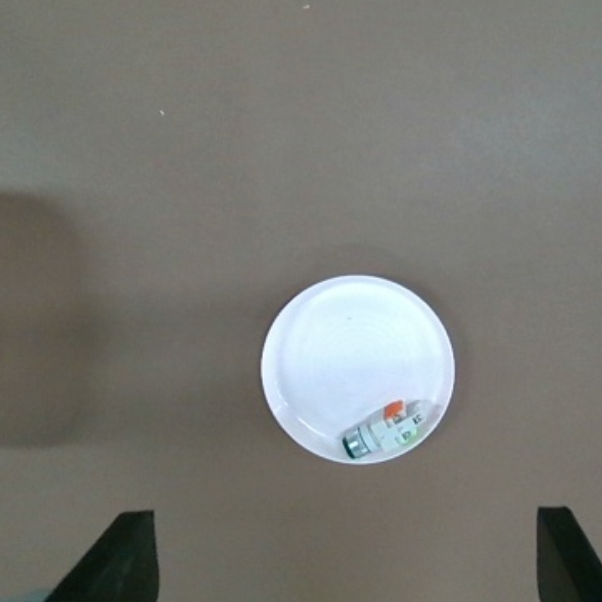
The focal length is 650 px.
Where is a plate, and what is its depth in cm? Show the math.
Position in the image: (355, 345)
Edges: (261, 370), (454, 370)
Apparent size = 454 - 261 = 193 px
Actual size ~ 18.6 cm
Depth = focal length * actual size / apparent size = 650 * 18.6 / 193 = 62.6 cm
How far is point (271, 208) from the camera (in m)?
0.62
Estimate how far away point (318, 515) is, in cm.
65.6
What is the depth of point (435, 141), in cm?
60.8
